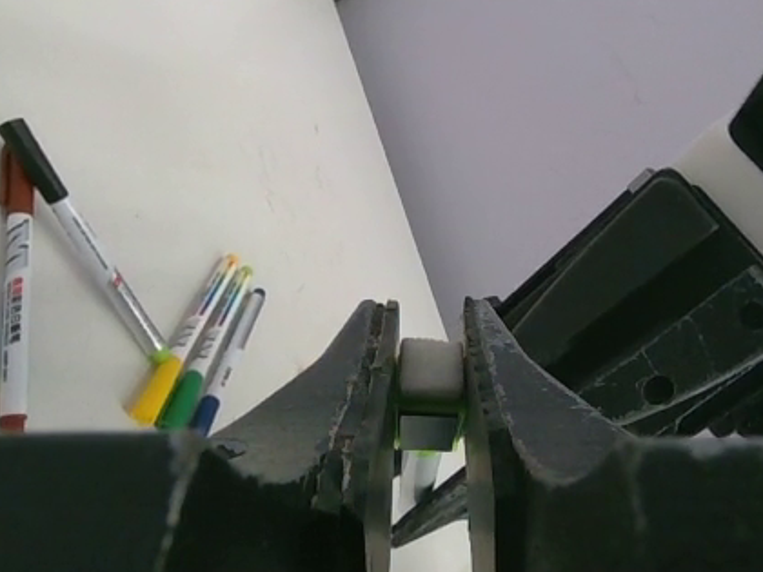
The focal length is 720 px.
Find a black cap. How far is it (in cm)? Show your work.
Position in the image: (20, 142)
Opposite edges: (8, 122), (56, 201)
Size in the image = √((56 - 8)² + (201 - 122)²) = 92 px
Physical size ≈ 4.1 cm
Distance = focal length · physical size / size in the image = 720 · 4.1 / 92 = 32.1 cm
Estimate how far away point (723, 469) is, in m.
0.033
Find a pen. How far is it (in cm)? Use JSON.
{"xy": [209, 405], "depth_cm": 39.4}
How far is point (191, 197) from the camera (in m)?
0.462
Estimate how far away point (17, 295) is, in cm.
31.1
